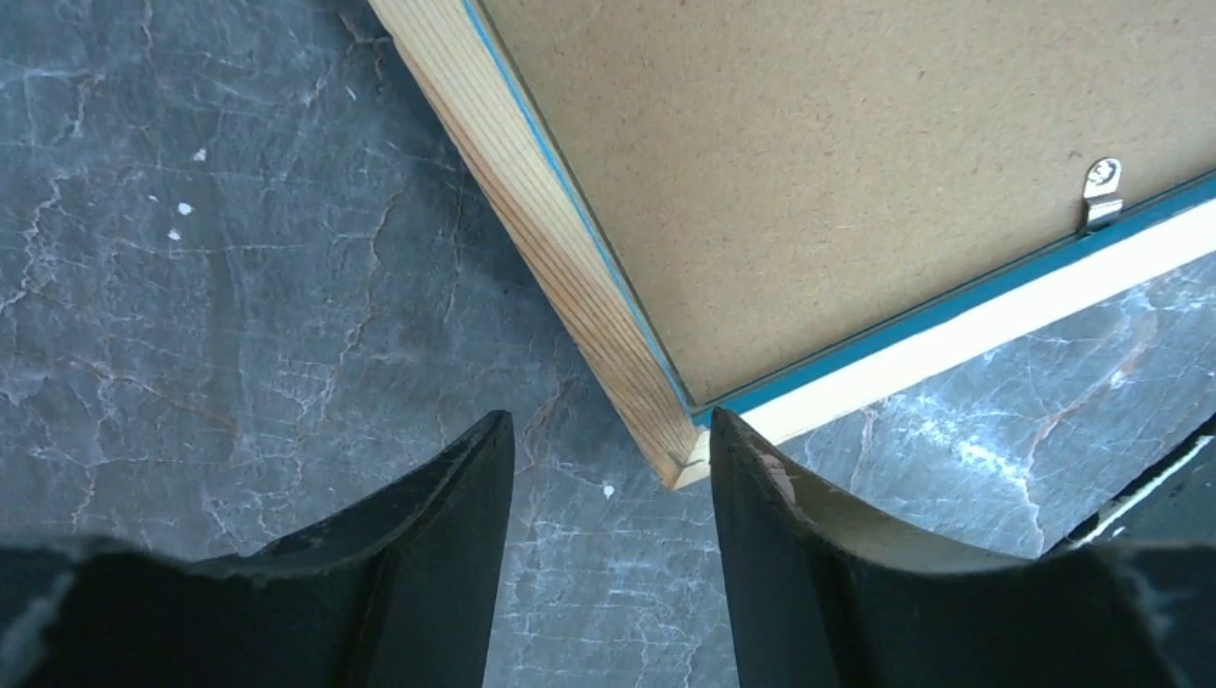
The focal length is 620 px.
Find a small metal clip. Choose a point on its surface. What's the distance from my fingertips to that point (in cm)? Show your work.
Where the fingertips would meet: pixel (609, 423), depth: about 14.9 cm
Small metal clip: pixel (1103, 204), depth: about 15.1 cm
Ahead = object depth - fingertip depth = 15.1 - 14.9 = 0.2 cm
Right of the fingertips: about 12.1 cm
Down from the fingertips: about -5.3 cm
Total distance = sqrt(ahead^2 + right^2 + down^2) = sqrt(0.2^2 + 12.1^2 + (-5.3)^2) = 13.2 cm
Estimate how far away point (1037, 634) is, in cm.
3.6
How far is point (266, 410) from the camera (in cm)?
16.6
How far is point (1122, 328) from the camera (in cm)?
18.1
